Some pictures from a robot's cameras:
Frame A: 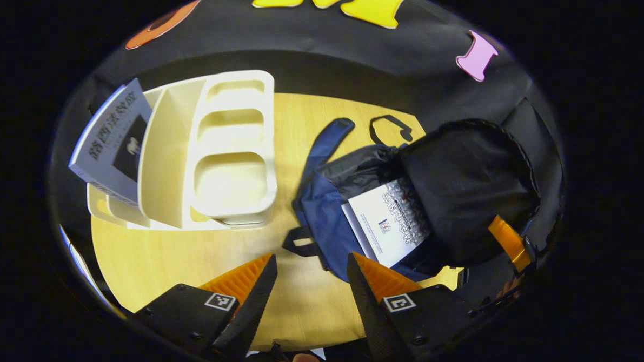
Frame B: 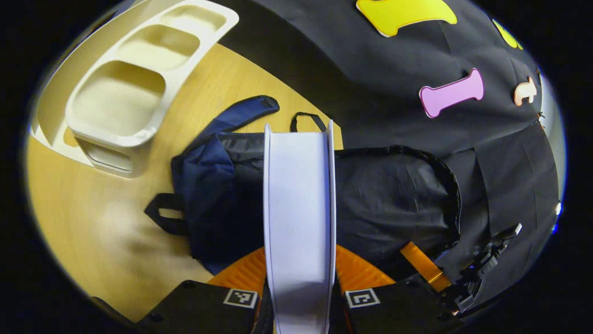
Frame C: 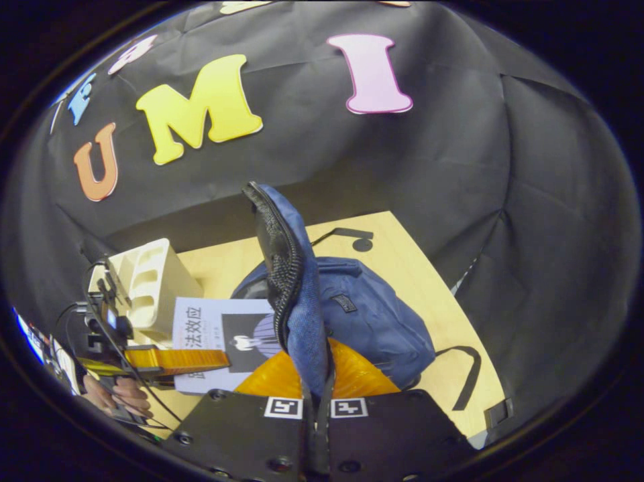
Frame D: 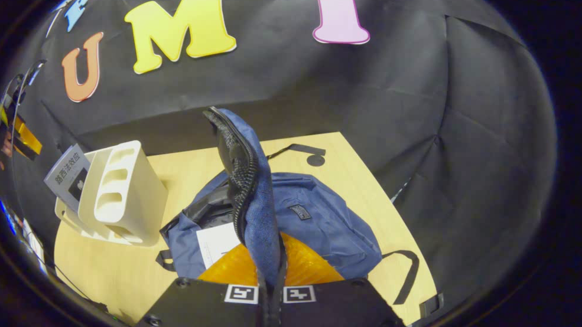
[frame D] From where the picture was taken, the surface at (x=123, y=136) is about five hundred thirty-four millimetres away.
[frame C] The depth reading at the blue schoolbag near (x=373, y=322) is three hundred sixty-one millimetres.
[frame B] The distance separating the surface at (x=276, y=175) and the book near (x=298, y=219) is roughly thirty-one millimetres.
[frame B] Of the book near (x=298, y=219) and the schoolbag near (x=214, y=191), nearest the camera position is the book.
